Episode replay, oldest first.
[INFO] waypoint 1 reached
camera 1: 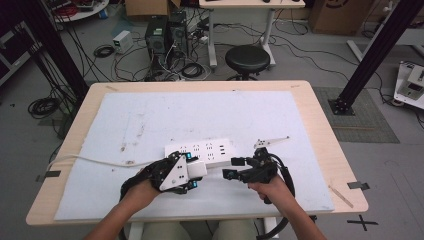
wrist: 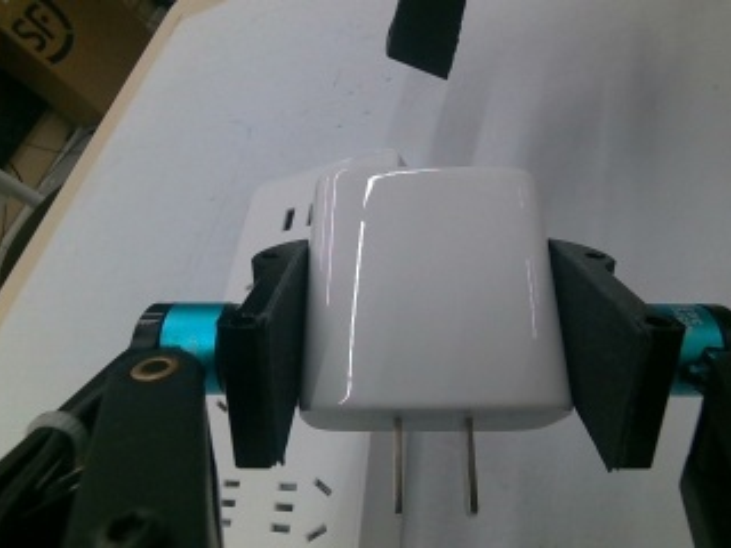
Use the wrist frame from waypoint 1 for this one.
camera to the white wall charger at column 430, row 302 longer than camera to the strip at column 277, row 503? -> No
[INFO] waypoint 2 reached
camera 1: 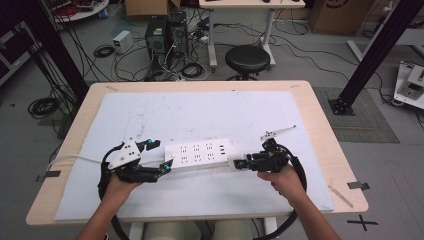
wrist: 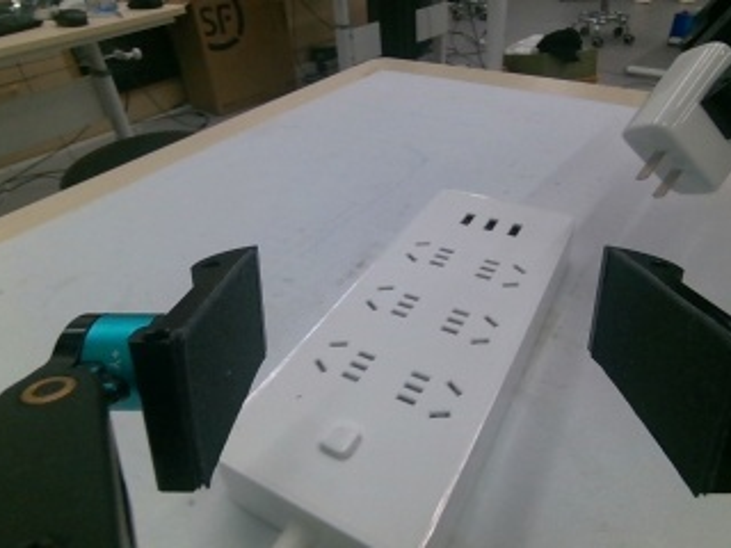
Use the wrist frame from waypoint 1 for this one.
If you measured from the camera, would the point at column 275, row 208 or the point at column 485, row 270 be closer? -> The point at column 485, row 270
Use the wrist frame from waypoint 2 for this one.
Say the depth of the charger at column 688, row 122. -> Approximately 20.6 cm
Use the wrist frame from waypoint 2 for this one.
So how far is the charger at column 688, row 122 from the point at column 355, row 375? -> Approximately 17.8 cm
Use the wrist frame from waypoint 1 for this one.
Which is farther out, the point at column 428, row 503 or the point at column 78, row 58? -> The point at column 78, row 58
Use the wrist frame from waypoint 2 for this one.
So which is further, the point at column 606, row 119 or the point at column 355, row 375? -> The point at column 606, row 119
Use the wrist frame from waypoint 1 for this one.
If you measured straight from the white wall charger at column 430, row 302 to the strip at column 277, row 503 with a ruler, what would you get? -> Approximately 12.3 cm
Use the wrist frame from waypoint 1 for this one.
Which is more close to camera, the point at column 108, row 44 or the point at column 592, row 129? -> The point at column 592, row 129
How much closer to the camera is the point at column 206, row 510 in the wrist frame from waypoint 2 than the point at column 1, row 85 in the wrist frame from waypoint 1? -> 204.3 cm
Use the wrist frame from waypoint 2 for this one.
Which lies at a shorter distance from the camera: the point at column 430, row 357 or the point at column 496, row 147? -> The point at column 430, row 357
